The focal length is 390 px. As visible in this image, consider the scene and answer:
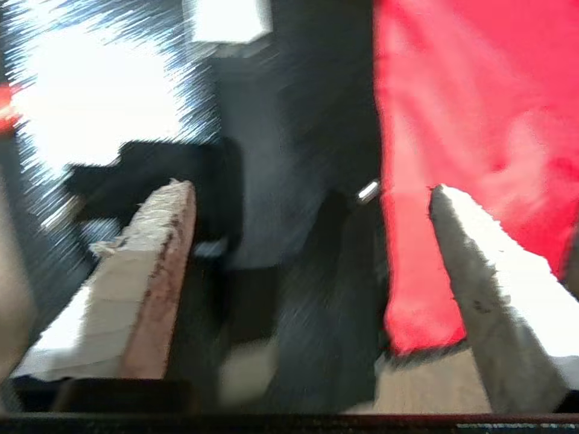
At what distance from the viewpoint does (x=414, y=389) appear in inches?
17.73

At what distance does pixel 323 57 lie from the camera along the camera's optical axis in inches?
8.42

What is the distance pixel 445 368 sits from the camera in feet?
1.526

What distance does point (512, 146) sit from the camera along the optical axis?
0.255m

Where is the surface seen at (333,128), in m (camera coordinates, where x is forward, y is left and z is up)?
(0.221, -0.025, 0.050)

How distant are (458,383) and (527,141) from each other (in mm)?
337

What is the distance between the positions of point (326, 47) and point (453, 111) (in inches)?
3.47

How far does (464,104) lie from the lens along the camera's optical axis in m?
0.239

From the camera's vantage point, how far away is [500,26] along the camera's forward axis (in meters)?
0.234

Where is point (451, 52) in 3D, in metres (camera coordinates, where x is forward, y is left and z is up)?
(0.231, -0.095, 0.097)

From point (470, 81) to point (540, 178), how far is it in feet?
0.288

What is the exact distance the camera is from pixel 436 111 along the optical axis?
0.236m

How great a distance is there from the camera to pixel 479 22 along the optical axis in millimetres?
230

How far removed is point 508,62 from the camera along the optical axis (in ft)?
0.786

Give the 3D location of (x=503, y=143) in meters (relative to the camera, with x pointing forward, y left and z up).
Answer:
(0.253, -0.138, 0.047)
